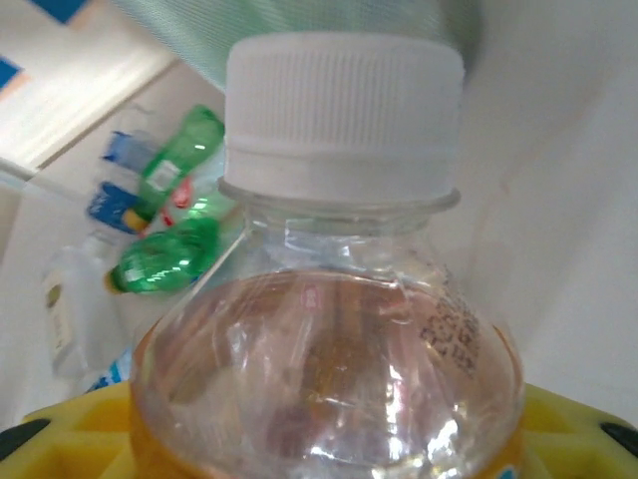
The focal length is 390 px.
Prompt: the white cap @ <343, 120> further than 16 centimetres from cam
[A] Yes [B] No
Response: [B] No

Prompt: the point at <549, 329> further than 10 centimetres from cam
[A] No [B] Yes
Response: [B] Yes

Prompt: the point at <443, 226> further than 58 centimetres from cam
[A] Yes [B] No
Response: [B] No

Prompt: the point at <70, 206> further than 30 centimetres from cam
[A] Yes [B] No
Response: [A] Yes

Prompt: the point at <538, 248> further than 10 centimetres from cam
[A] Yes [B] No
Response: [A] Yes

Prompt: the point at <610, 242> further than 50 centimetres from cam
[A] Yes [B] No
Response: [B] No

